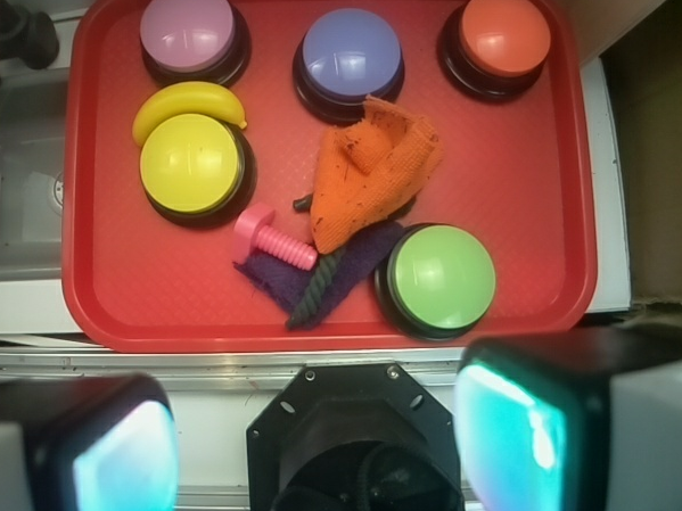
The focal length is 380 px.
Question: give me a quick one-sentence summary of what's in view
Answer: A red tray seen from above holds several colourful round buttons, a yellow banana-shaped item, a pink toy bolt and some orange and purple cloth, with dark gripper parts along the bottom edge.

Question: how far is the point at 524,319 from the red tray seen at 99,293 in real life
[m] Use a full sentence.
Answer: Going straight from the red tray seen at 99,293 to the point at 524,319 covers 0.334 m.

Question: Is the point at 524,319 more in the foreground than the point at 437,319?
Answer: nope

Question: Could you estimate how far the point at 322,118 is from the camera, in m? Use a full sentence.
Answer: In camera coordinates, the point at 322,118 has a depth of 0.300 m.

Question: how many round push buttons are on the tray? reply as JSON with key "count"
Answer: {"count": 5}

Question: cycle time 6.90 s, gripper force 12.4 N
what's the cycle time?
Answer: The cycle time is 6.90 s.

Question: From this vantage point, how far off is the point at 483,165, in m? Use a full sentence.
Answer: The point at 483,165 sits 0.307 m from the camera.

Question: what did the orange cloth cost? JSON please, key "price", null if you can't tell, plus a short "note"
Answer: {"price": null, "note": "can't tell the price from a photo"}

